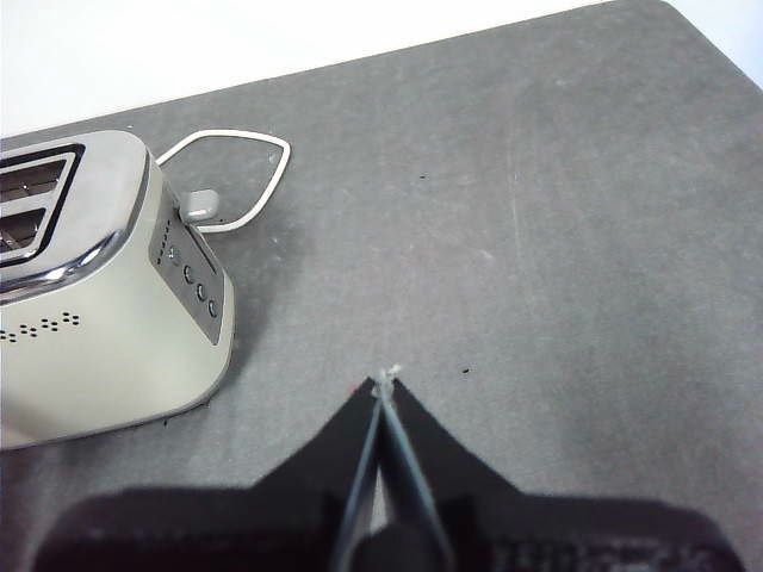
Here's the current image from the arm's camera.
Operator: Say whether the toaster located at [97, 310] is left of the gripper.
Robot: yes
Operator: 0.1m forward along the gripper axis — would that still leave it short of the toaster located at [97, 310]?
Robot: yes
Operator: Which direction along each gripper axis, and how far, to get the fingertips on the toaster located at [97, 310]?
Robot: left: 0.177m; down: 0.061m; forward: 0.185m
